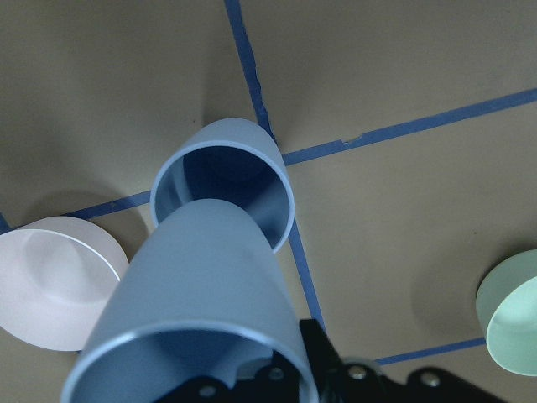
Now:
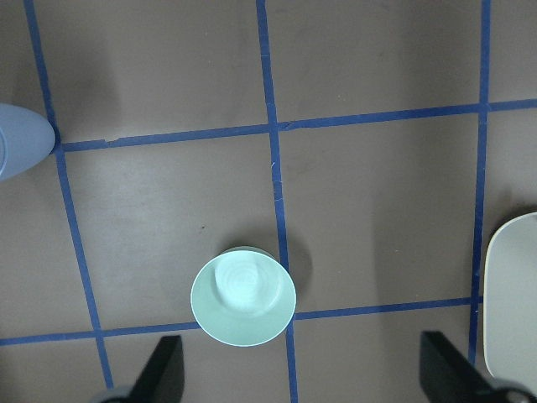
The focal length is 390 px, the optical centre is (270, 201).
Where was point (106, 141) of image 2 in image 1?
[344, 141]
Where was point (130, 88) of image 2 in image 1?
[383, 56]
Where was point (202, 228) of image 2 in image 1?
[476, 236]
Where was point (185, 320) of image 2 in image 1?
[443, 344]
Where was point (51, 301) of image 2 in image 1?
hidden
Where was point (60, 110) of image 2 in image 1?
[278, 108]
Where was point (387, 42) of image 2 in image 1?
out of view
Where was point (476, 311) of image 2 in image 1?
out of view
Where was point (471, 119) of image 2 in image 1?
out of view
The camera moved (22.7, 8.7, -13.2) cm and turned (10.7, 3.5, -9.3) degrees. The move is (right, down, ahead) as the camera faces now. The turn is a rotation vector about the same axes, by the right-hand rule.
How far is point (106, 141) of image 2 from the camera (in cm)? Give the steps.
In image 1: (344, 141)
Lens distortion: small
Without the rotation = (344, 141) rotated by (-10.7, -3.5, 9.3) degrees = (322, 225)
Parallax in x = 322 − 106 = 216 px
Pixels from centre = 322 − 270 = 52 px
Depth = (focal length × move right − pixels from centre × move ahead) ÷ parallax = (390 × 22.7 − 52 × (-13.2)) ÷ 216 = (8853 − (-686.4)) ÷ 216 = 9539.4 ÷ 216 = 44.2 cm
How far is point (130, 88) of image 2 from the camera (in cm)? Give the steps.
In image 1: (383, 56)
Lens distortion: small
Without the rotation = (383, 56) rotated by (-10.7, -3.5, 9.3) degrees = (368, 152)
Parallax in x = 368 − 130 = 238 px
Pixels from centre = 368 − 270 = 98 px
Depth = (focal length × move right − pixels from centre × move ahead) ÷ parallax = (390 × 22.7 − 98 × (-13.2)) ÷ 238 = (8853 − (-1293.6)) ÷ 238 = 10146.6 ÷ 238 = 42.6 cm
